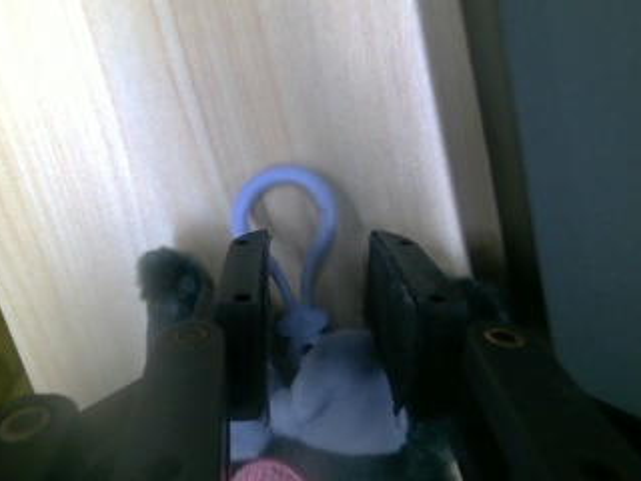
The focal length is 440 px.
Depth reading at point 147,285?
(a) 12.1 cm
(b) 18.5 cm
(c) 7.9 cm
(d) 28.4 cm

(a)

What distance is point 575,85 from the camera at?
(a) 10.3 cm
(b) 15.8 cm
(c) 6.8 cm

(a)

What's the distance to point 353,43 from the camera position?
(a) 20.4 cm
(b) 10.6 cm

(b)

